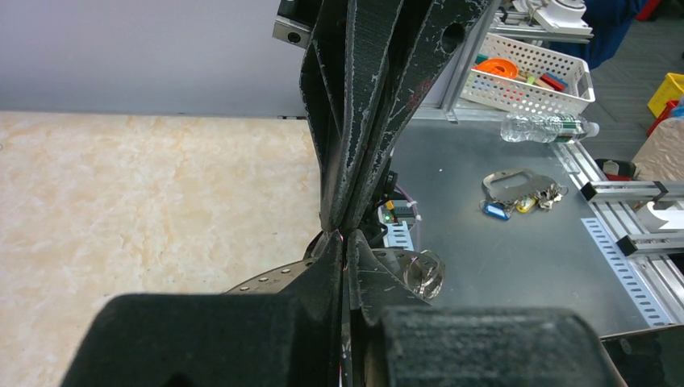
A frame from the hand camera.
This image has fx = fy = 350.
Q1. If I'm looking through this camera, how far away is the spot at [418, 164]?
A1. approximately 687 mm

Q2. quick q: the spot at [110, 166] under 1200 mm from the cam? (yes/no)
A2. yes

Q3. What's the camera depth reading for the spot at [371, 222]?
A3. approximately 572 mm

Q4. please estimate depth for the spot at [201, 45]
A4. approximately 653 mm

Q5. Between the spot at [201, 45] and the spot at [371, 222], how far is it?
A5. approximately 462 mm

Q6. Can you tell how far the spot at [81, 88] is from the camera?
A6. approximately 686 mm

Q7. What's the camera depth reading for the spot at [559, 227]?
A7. approximately 625 mm

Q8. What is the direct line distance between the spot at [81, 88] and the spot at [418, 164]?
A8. approximately 688 mm

